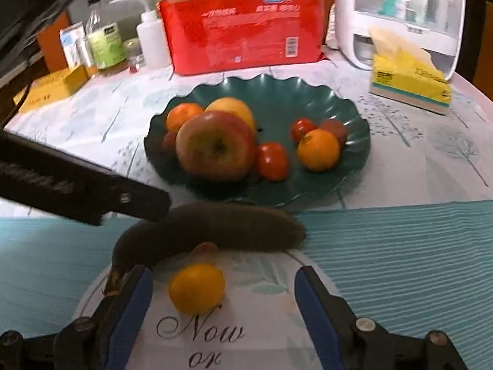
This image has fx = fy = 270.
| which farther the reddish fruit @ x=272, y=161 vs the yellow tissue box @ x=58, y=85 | The yellow tissue box |
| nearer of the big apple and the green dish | The big apple |
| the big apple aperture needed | 2.5 inches |
